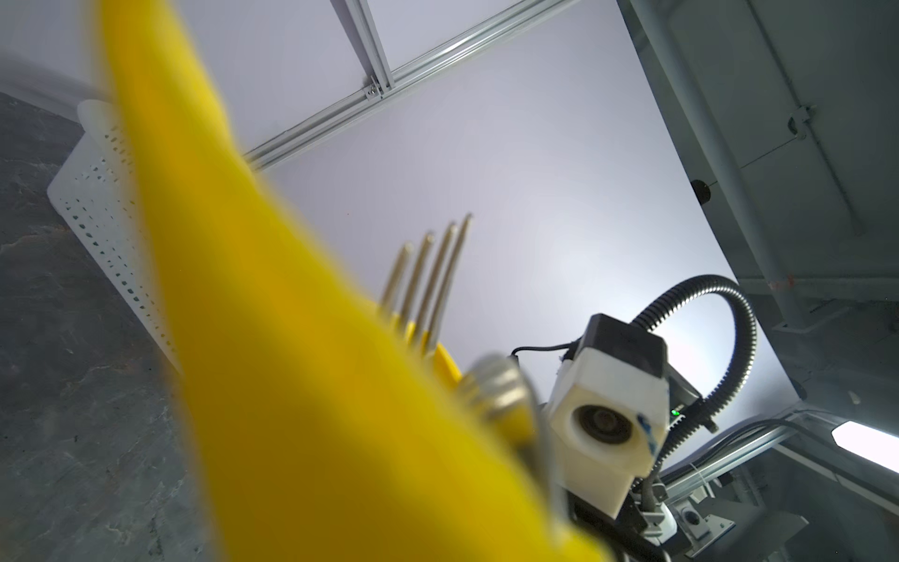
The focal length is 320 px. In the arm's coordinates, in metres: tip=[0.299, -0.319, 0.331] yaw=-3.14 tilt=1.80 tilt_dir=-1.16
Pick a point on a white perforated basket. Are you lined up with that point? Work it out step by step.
White perforated basket: at (89, 192)
Going straight down, the gripper lands: below the picture
Gap right in the picture ≈ -0.293 m
Gap up in the picture ≈ 0.223 m
Picture right, in the arm's axes = (cos(yaw), sin(yaw)) = (cos(-3.14), sin(-3.14)) = (-1.000, -0.002)
Picture up, in the arm's axes = (-sin(yaw), cos(yaw)) = (0.002, -1.000)
Move = gap right × picture right + gap up × picture up = -0.293 × (-1.000, -0.002) + 0.223 × (0.002, -1.000) = (0.293, -0.222) m
Target = tip + move = (0.299, -0.319) + (0.293, -0.222) = (0.592, -0.541) m
Distance to move = √(0.293² + (-0.222)²) = 0.368 m
Lined up (within 0.02 m)? 0.368 ≥ 0.02, so no
